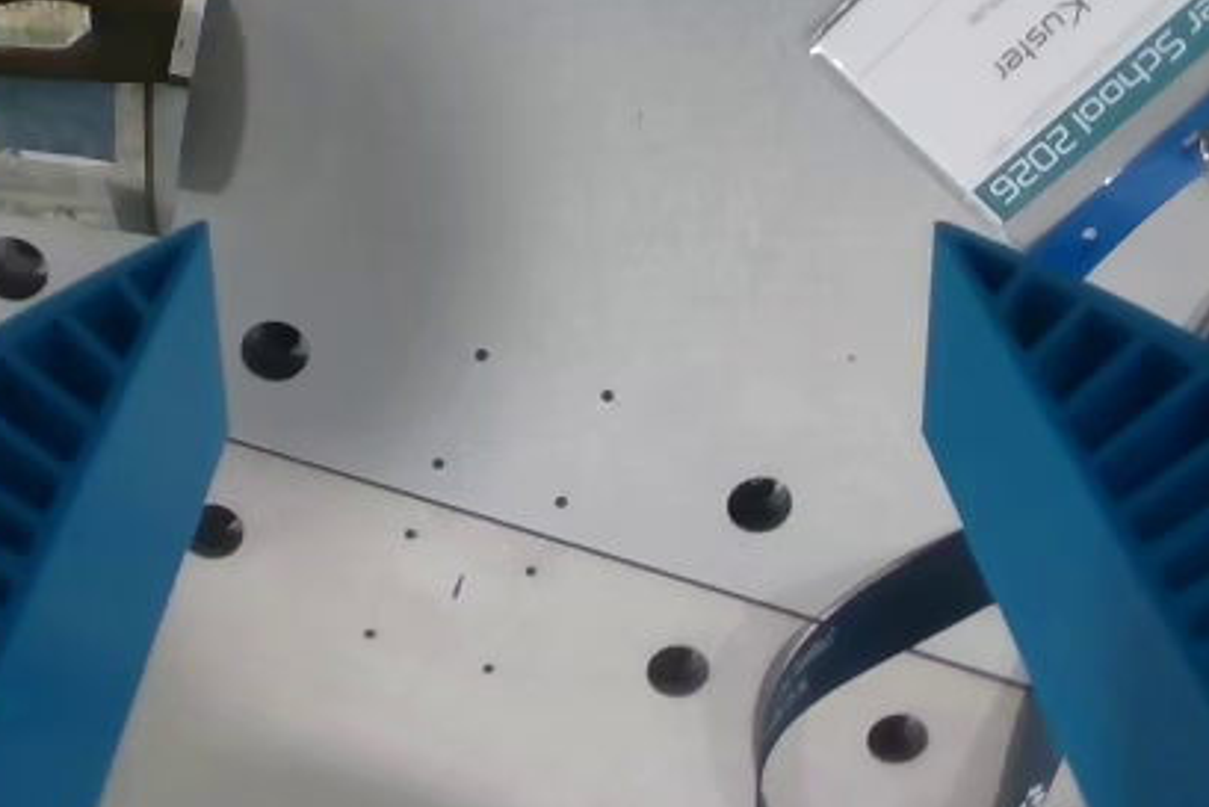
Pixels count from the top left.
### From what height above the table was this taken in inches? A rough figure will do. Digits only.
17

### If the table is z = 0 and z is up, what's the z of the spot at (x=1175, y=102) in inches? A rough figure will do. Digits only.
0

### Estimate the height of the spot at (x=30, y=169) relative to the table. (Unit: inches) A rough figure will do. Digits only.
1

